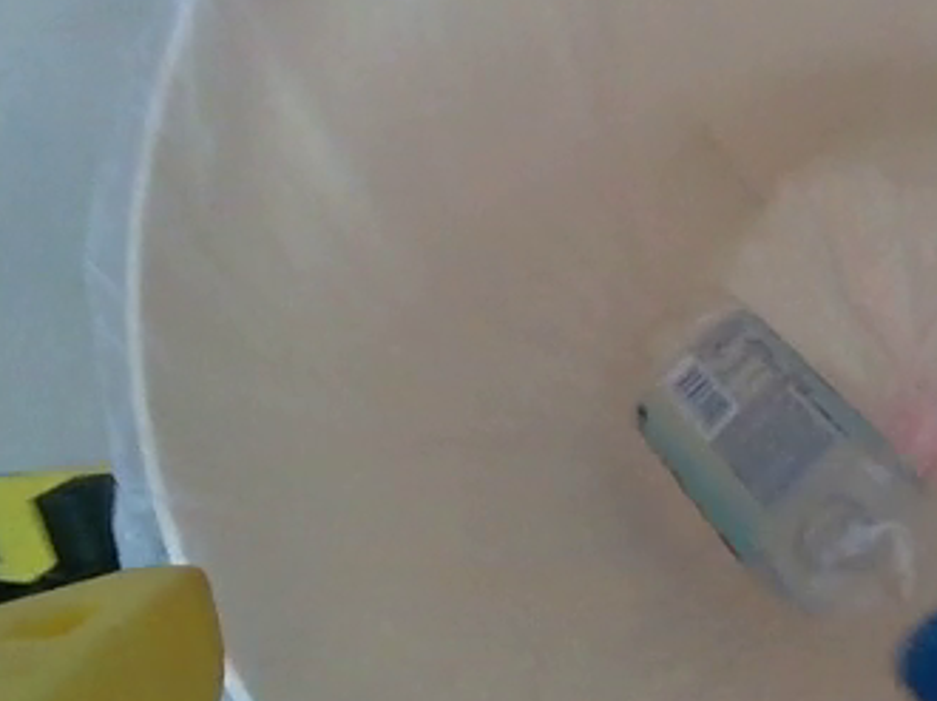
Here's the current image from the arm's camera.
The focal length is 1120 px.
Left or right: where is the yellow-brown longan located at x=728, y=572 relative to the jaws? No yellow-brown longan in view, so I can't say.
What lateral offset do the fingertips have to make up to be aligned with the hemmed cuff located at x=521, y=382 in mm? I can't find the hemmed cuff in this picture.
